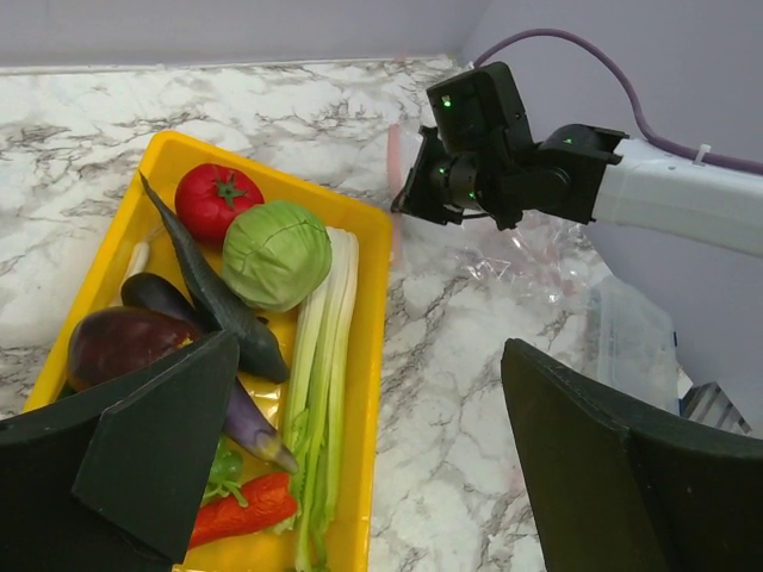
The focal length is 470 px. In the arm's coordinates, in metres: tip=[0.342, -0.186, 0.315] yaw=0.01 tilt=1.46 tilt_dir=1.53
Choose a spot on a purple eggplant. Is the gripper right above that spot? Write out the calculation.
Purple eggplant: at (147, 291)
Where the gripper would land: (219, 485)
Offset right in the picture ≈ -0.085 m
Offset up in the picture ≈ 0.134 m
Picture right, in the arm's axes = (cos(yaw), sin(yaw)) = (cos(0.01), sin(0.01)) = (1.000, 0.010)
Picture up, in the arm's axes = (-sin(yaw), cos(yaw)) = (-0.010, 1.000)
Move = offset right × picture right + offset up × picture up = -0.085 × (1.000, 0.010) + 0.134 × (-0.010, 1.000) = (-0.086, 0.133) m
Goal = tip + move = (0.342, -0.186) + (-0.086, 0.133) = (0.256, -0.053) m
Distance to move = √((-0.086)² + 0.133²) = 0.158 m
Lined up (within 0.02 m)? 0.158 ≥ 0.02, so no
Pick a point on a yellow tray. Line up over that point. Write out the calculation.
Yellow tray: at (173, 154)
Where the gripper would land: (219, 485)
Offset right in the picture ≈ -0.099 m
Offset up in the picture ≈ 0.281 m
Picture right, in the arm's axes = (cos(yaw), sin(yaw)) = (cos(0.01), sin(0.01)) = (1.000, 0.010)
Picture up, in the arm's axes = (-sin(yaw), cos(yaw)) = (-0.010, 1.000)
Move = offset right × picture right + offset up × picture up = -0.099 × (1.000, 0.010) + 0.281 × (-0.010, 1.000) = (-0.102, 0.280) m
Goal = tip + move = (0.342, -0.186) + (-0.102, 0.280) = (0.240, 0.094) m
Distance to move = √((-0.102)² + 0.280²) = 0.298 m
Lined up before the move (within 0.02 m)? 0.298 ≥ 0.02, so no
